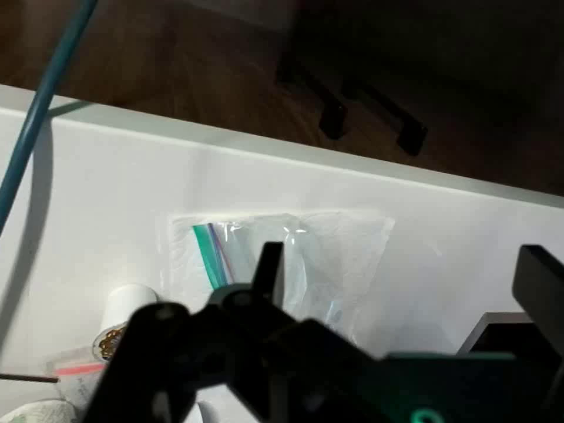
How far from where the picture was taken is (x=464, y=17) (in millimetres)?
1309

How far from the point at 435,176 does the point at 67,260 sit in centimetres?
31.9

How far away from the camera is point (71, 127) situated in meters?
0.275

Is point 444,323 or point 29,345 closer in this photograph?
point 29,345

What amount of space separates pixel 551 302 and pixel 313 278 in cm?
27.1

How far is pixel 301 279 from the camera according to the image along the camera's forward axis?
0.387 metres

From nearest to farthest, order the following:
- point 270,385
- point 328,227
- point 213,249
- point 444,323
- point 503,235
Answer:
point 270,385 → point 213,249 → point 328,227 → point 503,235 → point 444,323

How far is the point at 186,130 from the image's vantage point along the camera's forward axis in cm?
31.5

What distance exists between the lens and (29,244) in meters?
0.308

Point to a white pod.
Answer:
[126,305]

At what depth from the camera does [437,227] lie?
40.7 cm

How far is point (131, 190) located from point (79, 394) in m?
0.206

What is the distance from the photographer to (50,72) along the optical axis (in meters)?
0.260

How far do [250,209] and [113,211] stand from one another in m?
0.096

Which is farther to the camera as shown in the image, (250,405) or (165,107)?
(165,107)

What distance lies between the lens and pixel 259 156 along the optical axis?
319 millimetres

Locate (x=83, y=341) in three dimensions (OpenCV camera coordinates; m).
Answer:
(-0.160, 0.105, 0.364)

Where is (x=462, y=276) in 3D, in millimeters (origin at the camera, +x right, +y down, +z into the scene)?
(198, 71, 458)
